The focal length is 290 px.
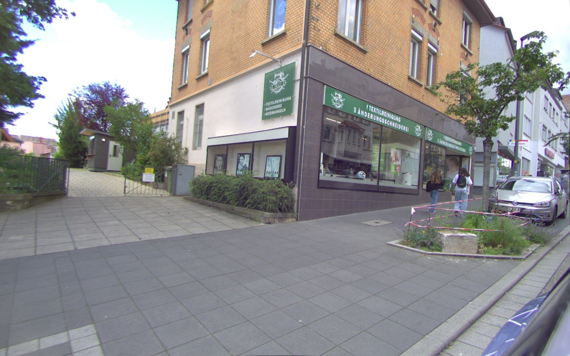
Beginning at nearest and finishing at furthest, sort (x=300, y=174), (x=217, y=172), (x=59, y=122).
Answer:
(x=300, y=174)
(x=217, y=172)
(x=59, y=122)

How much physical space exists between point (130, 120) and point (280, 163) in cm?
1311

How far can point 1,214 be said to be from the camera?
7.07 meters

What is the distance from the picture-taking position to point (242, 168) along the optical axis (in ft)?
32.8

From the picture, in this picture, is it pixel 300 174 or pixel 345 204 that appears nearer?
pixel 300 174

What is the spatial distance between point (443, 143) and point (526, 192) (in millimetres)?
4737

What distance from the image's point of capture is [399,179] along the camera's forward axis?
1321cm

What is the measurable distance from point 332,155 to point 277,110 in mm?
2756

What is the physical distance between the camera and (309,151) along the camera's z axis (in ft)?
27.0

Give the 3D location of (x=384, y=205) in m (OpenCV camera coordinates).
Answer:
(3.74, 1.07, 10.71)

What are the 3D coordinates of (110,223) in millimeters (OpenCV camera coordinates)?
(-3855, 1065, 6655)

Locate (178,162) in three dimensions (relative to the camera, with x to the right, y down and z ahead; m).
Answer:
(-5.00, -0.57, 14.34)

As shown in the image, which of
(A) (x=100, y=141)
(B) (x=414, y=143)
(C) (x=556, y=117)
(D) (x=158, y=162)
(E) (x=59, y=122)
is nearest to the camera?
(B) (x=414, y=143)

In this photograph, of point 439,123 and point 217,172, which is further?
point 439,123

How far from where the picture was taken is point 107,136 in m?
21.1

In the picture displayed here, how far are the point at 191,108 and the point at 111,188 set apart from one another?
5.04m

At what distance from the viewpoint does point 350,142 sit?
390 inches

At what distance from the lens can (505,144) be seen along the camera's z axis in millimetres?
19133

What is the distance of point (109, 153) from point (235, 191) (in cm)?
1661

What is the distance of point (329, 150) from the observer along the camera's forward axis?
10.4 meters

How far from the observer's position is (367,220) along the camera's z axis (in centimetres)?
836

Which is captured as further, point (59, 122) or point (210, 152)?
point (59, 122)

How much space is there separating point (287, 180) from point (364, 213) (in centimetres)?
293
